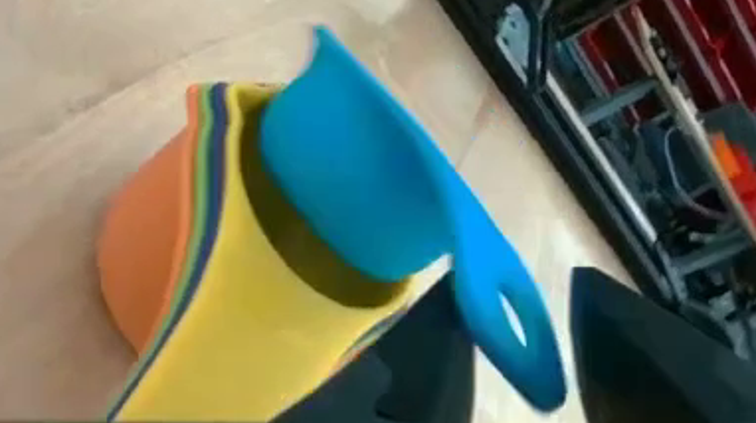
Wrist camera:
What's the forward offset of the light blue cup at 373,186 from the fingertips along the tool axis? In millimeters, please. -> 32 mm
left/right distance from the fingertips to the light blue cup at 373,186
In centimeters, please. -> left: 2.9 cm
